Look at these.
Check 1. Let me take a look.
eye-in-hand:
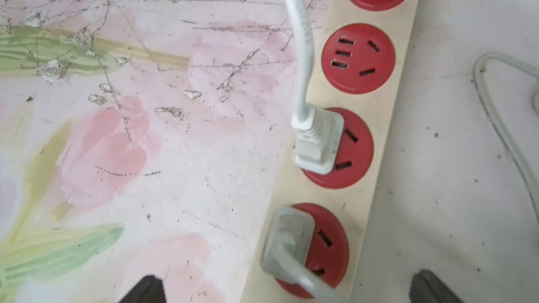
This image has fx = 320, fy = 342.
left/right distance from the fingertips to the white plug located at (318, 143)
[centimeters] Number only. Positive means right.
1.3
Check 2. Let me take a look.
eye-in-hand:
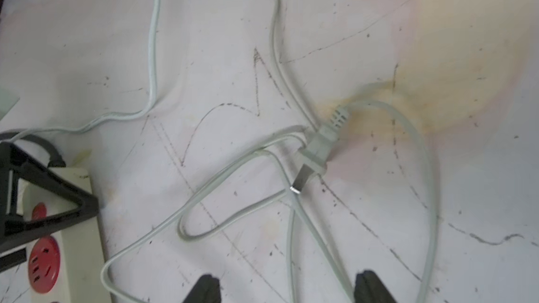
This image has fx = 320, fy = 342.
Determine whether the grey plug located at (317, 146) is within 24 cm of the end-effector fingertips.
Yep.
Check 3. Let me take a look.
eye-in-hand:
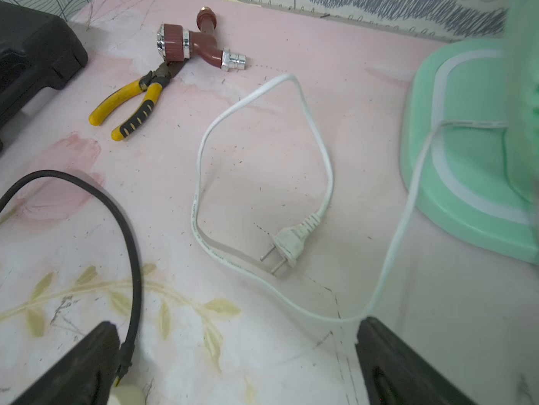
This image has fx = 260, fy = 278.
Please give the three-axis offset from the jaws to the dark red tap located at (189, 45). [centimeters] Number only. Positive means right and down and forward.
(-5.9, -9.0, 29.7)
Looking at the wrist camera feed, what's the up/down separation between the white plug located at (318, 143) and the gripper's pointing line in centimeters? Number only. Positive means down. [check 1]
-1.9
